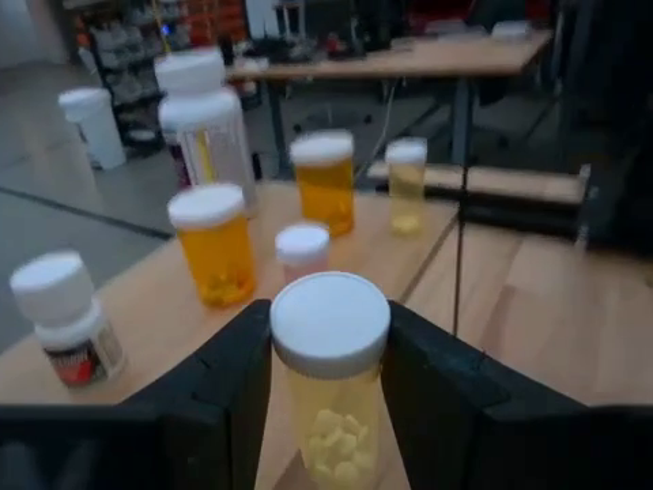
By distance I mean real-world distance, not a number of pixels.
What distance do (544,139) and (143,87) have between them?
3.024 m

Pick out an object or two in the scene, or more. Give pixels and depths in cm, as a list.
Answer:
- small yellow vial (329,374): 9.5 cm

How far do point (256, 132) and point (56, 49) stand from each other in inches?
133.91

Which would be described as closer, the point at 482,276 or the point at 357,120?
the point at 482,276

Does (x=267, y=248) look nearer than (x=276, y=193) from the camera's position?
Yes

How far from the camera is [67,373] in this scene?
0.696 feet

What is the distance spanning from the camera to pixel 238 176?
349 millimetres

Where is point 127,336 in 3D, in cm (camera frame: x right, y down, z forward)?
(-12.1, 5.6, 25.6)

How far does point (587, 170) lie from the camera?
26.34 inches

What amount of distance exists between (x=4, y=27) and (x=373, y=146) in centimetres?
488.3

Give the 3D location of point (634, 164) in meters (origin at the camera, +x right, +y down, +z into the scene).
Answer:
(0.329, -0.087, 0.499)

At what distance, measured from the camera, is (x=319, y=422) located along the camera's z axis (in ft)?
0.357

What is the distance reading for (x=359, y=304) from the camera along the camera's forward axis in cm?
10.2

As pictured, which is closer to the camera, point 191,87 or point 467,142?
point 191,87

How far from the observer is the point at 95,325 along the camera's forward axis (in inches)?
8.30

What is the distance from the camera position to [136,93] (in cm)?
350.1

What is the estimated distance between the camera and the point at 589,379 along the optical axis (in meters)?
0.388

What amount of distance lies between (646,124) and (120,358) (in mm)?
529
